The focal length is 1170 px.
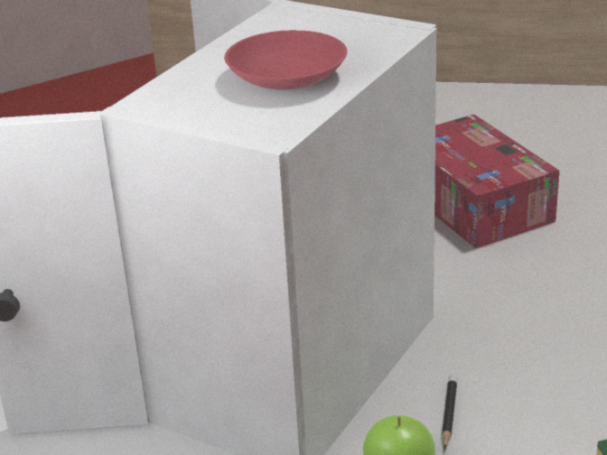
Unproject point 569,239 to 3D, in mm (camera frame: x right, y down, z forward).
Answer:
(322, 15, 1419)

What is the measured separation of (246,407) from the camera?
1.08 m

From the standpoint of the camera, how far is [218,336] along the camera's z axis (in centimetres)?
105.4

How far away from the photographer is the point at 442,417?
45.46 inches

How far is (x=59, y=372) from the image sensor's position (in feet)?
3.69

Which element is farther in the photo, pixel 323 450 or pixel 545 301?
pixel 545 301

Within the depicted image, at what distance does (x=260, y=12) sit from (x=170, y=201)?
272 millimetres

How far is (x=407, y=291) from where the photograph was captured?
121.1 cm

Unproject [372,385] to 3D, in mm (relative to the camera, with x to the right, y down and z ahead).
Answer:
(70, 160, 1185)

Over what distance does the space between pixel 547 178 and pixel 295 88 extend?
50.0cm

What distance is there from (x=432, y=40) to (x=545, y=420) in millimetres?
385

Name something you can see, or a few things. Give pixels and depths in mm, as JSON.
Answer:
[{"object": "pen", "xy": [449, 409], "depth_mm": 1150}, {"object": "box", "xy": [490, 183], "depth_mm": 1395}, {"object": "bowl", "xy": [285, 58], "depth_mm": 1064}]

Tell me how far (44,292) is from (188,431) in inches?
7.85

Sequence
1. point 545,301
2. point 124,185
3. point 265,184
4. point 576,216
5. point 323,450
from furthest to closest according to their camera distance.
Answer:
point 576,216, point 545,301, point 323,450, point 124,185, point 265,184

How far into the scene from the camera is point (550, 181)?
4.648 feet

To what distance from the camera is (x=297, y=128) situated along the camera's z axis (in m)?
0.95

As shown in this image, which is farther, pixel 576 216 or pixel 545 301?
pixel 576 216

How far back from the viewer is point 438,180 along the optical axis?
1.45 m
